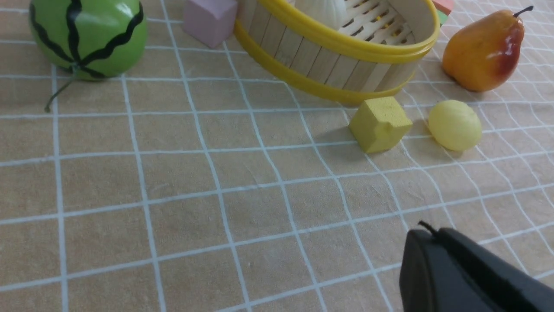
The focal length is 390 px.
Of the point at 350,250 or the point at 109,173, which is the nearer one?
the point at 109,173

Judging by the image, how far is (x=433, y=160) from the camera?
375mm

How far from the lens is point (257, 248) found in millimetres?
259

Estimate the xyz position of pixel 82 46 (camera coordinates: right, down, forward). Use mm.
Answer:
(-127, -74, 254)

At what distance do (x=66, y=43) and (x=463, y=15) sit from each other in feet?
1.88

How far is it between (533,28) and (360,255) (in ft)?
2.08

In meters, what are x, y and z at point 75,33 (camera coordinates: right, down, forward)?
(-0.128, -0.081, 0.248)

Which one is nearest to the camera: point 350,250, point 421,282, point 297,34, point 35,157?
point 421,282

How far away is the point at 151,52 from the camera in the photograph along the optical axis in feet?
1.11

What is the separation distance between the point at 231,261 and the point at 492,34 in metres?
0.38

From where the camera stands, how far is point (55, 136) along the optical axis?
0.851 ft

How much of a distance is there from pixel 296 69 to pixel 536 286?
301 mm

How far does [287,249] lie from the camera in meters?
0.27

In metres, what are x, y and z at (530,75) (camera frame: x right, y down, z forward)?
(0.357, -0.121, 0.557)

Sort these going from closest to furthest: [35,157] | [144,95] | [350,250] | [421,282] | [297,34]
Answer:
[421,282], [35,157], [350,250], [144,95], [297,34]

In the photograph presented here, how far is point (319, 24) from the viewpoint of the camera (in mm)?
330

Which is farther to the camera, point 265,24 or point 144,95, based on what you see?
point 265,24

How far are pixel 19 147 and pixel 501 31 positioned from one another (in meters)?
0.47

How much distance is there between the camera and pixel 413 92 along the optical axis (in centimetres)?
43.4

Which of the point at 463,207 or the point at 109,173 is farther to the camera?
the point at 463,207

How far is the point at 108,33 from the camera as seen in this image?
256 millimetres

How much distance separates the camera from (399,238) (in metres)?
0.30

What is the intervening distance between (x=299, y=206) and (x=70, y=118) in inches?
6.79
